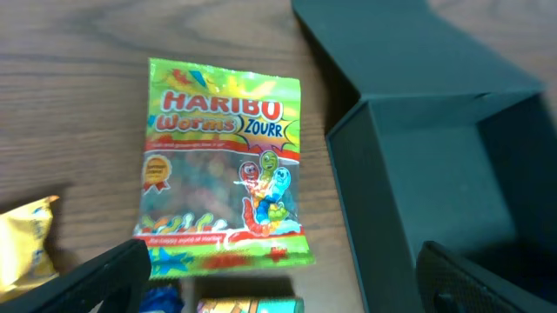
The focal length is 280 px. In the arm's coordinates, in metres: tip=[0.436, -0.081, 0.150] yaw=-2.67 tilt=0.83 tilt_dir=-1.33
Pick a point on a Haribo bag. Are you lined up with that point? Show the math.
Haribo bag: at (218, 225)
Where the gripper would land if lowered vertically: (237, 256)
Error right in the image: about -0.018 m
Error up in the image: about 0.023 m
Image right, in the arm's axes = (cos(yaw), sin(yaw)) = (cos(-2.67), sin(-2.67)) = (-0.891, -0.454)
Image up, in the arm's axes = (-sin(yaw), cos(yaw)) = (0.454, -0.891)
Move = error right * image right + error up * image up = -0.018 * (-0.891, -0.454) + 0.023 * (0.454, -0.891) = (0.026, -0.012) m
New position = tip + move = (0.436, -0.081) + (0.026, -0.012) = (0.462, -0.093) m
Distance to move = sqrt(0.026^2 + (-0.012)^2) = 0.029 m
Lined up (within 0.02 m)? 0.029 >= 0.02, so no
